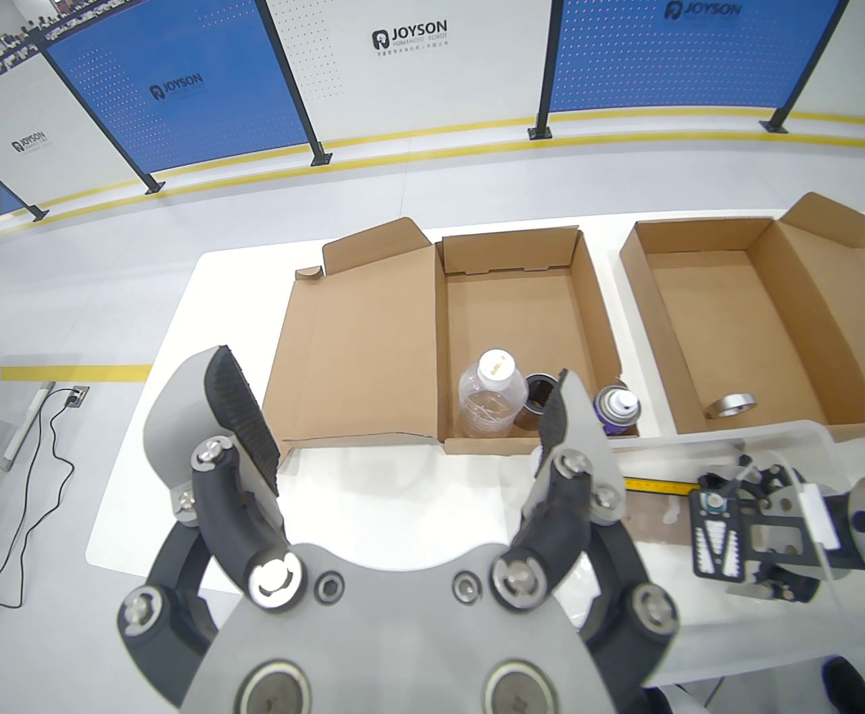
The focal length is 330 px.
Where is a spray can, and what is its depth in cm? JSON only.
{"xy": [620, 408], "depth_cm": 31.4}
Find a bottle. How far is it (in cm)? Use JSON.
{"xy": [491, 397], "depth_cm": 29.6}
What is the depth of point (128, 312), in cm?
179.5
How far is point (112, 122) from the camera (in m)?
2.058
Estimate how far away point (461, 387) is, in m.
0.339
